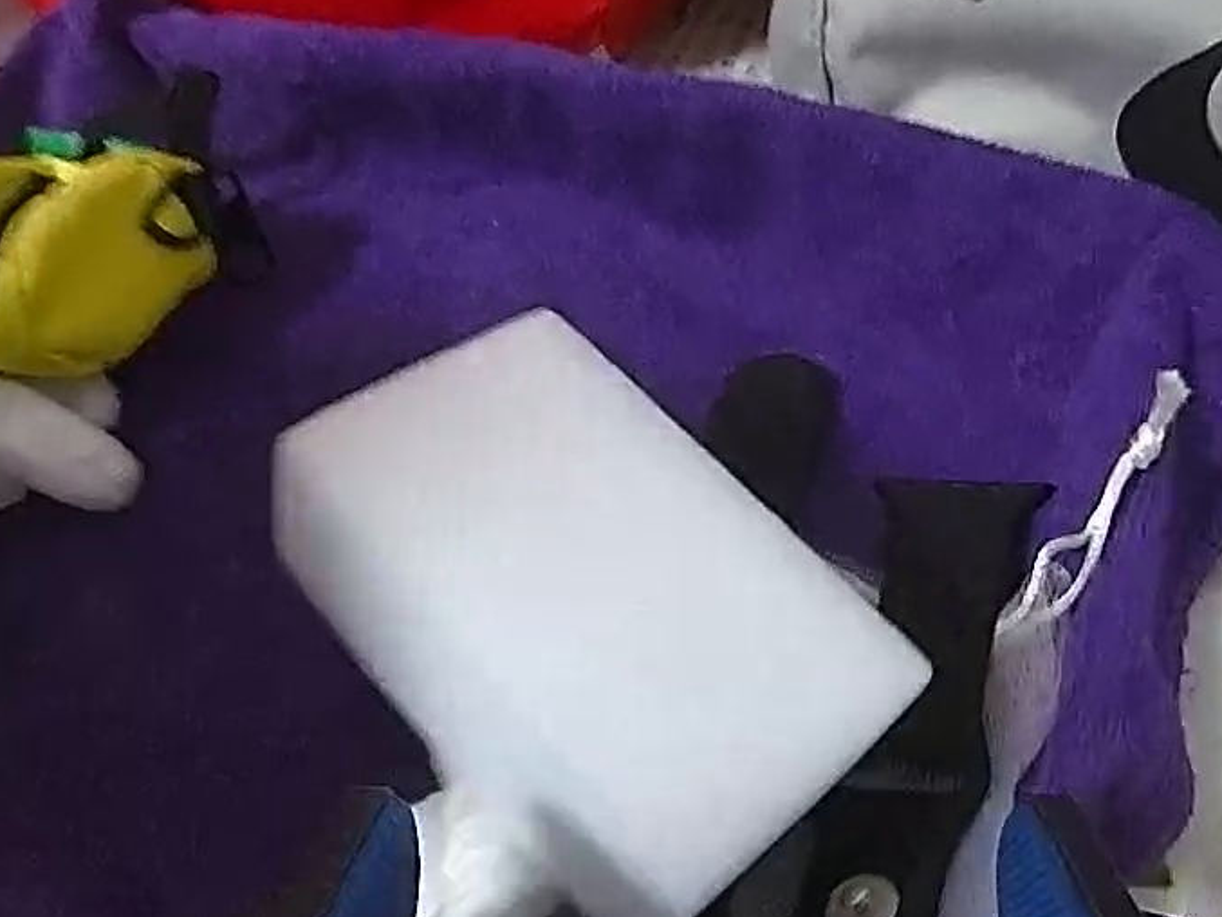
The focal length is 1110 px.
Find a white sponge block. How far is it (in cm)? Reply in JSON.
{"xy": [620, 661], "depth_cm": 14.0}
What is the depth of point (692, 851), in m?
0.131
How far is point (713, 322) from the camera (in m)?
0.229
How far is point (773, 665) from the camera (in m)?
0.142
